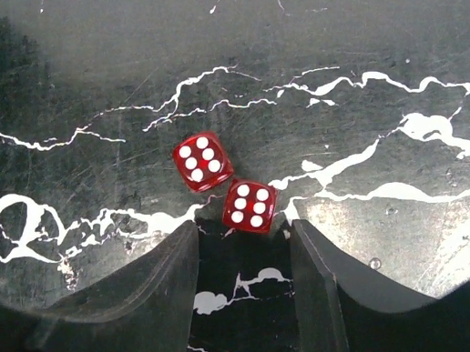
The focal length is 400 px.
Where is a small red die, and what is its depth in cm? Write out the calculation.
Pixel: (201, 161)
Edges: (189, 138), (214, 185)
Size in the image = √((214 − 189)² + (185 − 138)²) = 53 px
True size ≈ 1.9 cm
Depth = focal length × true size ÷ size in the image = 400 × 1.9 ÷ 53 = 14.3 cm
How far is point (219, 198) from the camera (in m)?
0.156
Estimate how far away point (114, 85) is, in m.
0.161
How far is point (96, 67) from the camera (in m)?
0.162
